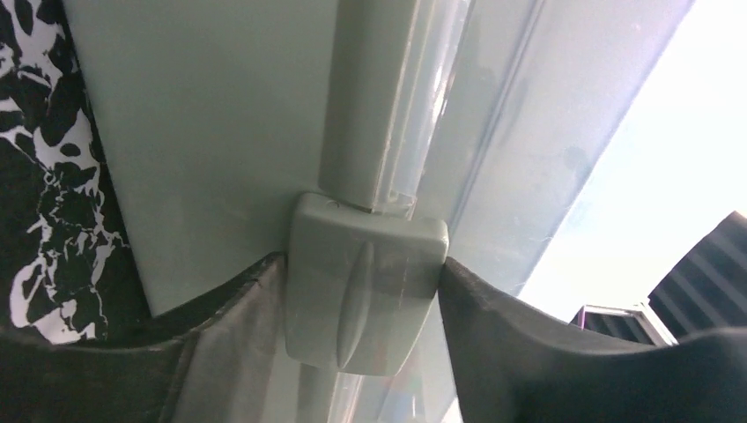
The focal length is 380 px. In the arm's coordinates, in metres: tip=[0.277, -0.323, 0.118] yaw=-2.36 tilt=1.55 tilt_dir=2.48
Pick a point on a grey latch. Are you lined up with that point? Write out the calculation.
Grey latch: pixel (366, 295)
Where the gripper would land if lowered vertically: (71, 226)
Error right in the image ~ -0.002 m
Error up in the image ~ 0.015 m (measured parallel to the ground, though from here the point appears below the landing spot)
Image right, in the arm's axes = (cos(yaw), sin(yaw)) = (cos(-2.36), sin(-2.36)) = (-0.710, -0.704)
Image up, in the arm's axes = (-sin(yaw), cos(yaw)) = (0.704, -0.710)
Move = error right * image right + error up * image up = -0.002 * (-0.710, -0.704) + 0.015 * (0.704, -0.710) = (0.012, -0.009) m
Goal = tip + move = (0.277, -0.323) + (0.012, -0.009) = (0.289, -0.332) m
Distance to move = sqrt(0.012**2 + (-0.009)**2) = 0.015 m
Lined up (within 0.02 m)? 0.015 < 0.02, so yes
